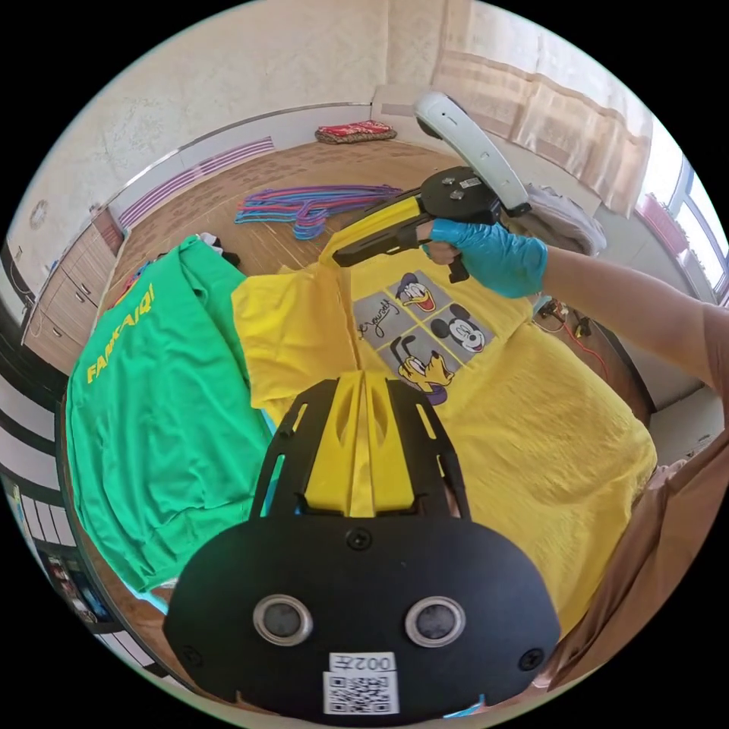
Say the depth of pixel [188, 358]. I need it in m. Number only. 0.295
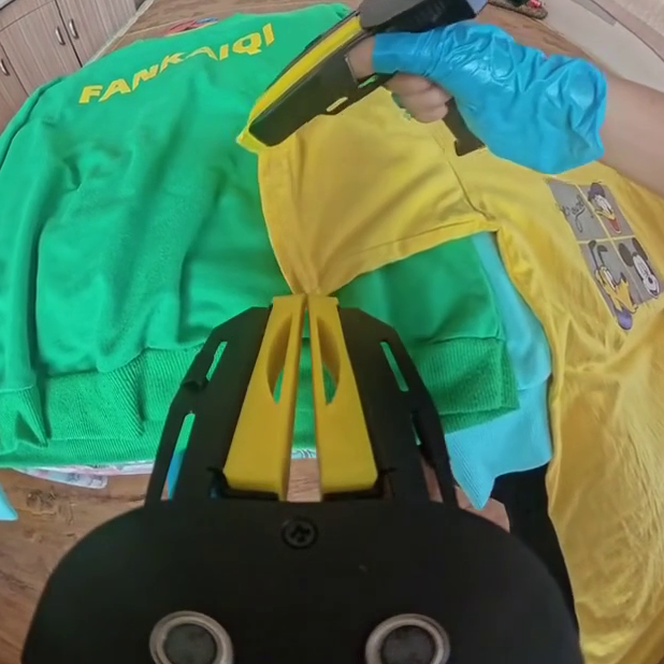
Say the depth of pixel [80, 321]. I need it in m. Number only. 0.208
